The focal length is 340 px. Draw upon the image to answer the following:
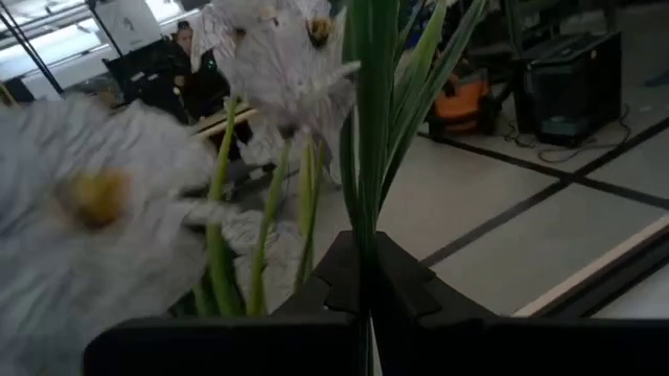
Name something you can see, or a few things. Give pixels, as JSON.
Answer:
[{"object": "white flowers", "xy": [94, 198]}, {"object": "green stem", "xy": [368, 136]}]

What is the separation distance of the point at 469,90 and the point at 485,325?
2.904 m

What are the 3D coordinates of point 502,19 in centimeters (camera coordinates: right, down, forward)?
(163.2, -169.6, 330.6)

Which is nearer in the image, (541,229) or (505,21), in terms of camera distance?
(541,229)

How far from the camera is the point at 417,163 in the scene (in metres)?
2.743

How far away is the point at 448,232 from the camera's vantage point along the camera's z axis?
1.879m

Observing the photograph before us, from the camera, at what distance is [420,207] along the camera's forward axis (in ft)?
7.181

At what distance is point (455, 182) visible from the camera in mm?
2297

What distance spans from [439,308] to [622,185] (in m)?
2.142

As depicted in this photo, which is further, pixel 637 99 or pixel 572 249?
pixel 637 99

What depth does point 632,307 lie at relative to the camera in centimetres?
28.9

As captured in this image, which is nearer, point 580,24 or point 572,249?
point 572,249

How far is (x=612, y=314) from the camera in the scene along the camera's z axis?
11.40 inches

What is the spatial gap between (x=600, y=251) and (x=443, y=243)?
67.1cm

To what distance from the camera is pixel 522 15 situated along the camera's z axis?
314.1 centimetres

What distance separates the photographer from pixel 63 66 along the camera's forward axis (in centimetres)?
322.2

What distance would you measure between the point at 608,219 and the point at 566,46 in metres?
1.225

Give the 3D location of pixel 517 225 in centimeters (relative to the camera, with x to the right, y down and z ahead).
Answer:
(92.5, 17.3, 171.9)
